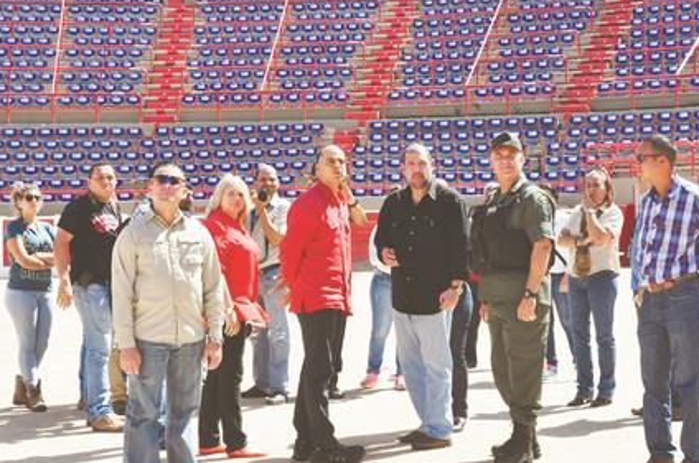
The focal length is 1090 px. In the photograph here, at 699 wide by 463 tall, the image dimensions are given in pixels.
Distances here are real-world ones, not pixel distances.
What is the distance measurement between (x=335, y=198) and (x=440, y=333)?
45.3 inches

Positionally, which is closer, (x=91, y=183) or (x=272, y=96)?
(x=91, y=183)

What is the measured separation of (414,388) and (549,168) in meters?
23.4

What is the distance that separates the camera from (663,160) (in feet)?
20.6

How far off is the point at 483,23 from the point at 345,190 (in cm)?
3140

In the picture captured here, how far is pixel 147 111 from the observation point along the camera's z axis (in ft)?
116

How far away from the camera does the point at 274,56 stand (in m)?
37.6

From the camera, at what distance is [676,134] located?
1201 inches

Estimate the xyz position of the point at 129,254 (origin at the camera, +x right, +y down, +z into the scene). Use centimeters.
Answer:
(-117, 12, 586)

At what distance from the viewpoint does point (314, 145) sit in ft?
110

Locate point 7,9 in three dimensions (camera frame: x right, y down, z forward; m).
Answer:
(-12.43, -8.09, 39.82)

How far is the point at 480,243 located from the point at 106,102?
30.1 meters

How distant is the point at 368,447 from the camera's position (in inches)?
295

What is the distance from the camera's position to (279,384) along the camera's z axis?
939 centimetres

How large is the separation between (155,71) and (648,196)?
32801 millimetres

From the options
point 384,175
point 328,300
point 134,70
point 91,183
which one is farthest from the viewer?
point 134,70

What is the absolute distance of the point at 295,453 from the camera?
7.13 meters

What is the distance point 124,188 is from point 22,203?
909 inches

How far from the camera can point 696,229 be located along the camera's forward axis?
6.24 meters

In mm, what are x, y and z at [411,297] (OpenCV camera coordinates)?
(412, 439, 7259)

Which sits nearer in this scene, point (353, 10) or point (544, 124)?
point (544, 124)

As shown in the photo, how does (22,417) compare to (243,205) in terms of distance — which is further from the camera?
(22,417)

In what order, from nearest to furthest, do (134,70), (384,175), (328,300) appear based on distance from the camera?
(328,300) < (384,175) < (134,70)
